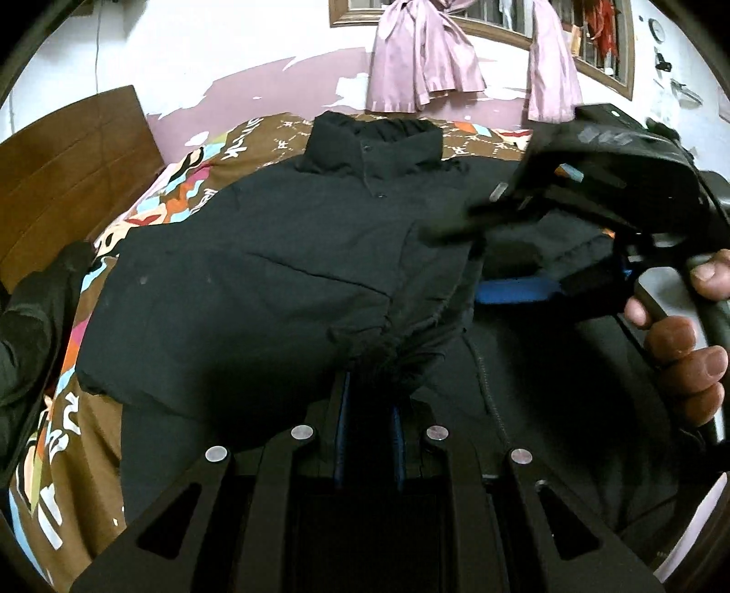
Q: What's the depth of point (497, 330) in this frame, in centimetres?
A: 19.9 centimetres
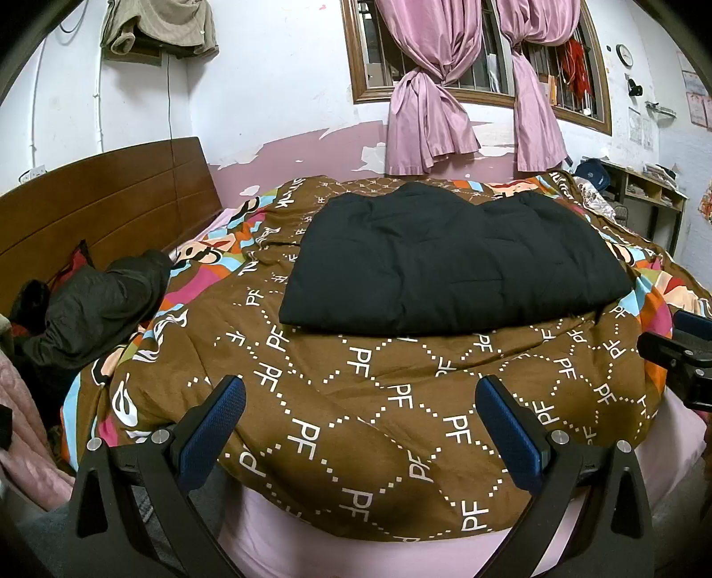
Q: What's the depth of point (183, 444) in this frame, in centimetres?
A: 6.0 centimetres
